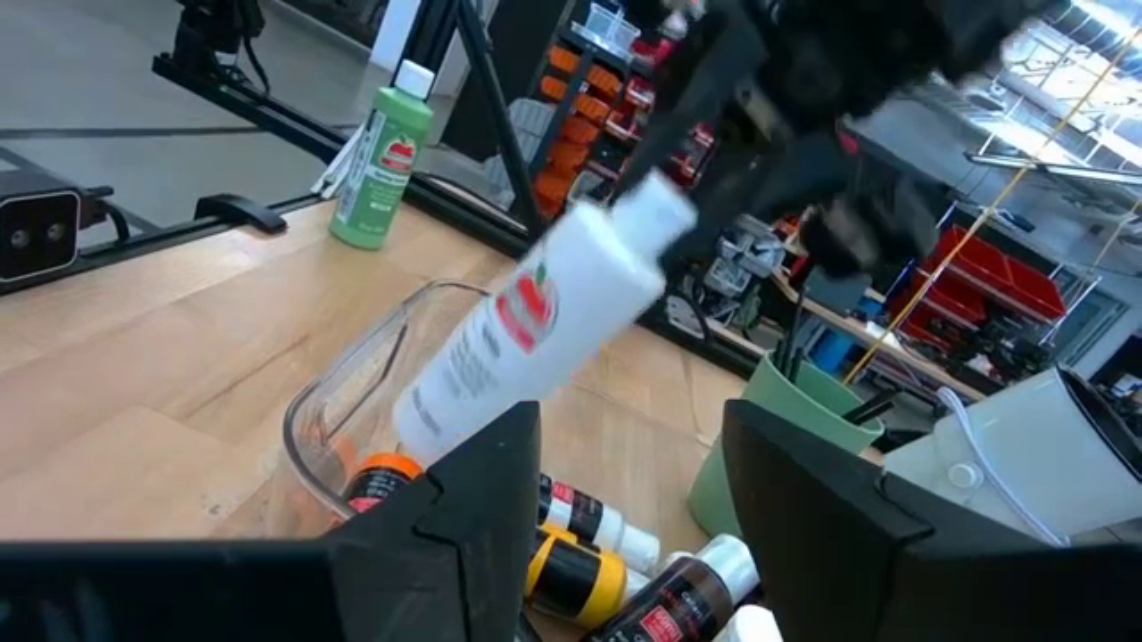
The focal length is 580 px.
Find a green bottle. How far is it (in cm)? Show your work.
Position in the image: (398, 123)
Edge pixels: (351, 245), (419, 66)
Apparent size = √((419 - 351)² + (245 - 66)²) = 191 px
True size ≈ 16.1 cm
Distance from the camera = focal length · true size / apparent size = 580 · 16.1 / 191 = 48.9 cm
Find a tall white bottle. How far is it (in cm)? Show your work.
Position in the image: (584, 284)
Edge pixels: (507, 283), (583, 363)
Apparent size = √((583 - 507)² + (363 - 283)²) = 110 px
True size ≈ 4.3 cm
Distance from the camera = focal length · true size / apparent size = 580 · 4.3 / 110 = 22.7 cm
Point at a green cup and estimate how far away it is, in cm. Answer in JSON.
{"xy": [810, 403], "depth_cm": 34.2}
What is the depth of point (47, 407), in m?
0.241
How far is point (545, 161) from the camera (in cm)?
241.5
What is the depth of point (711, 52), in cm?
21.7
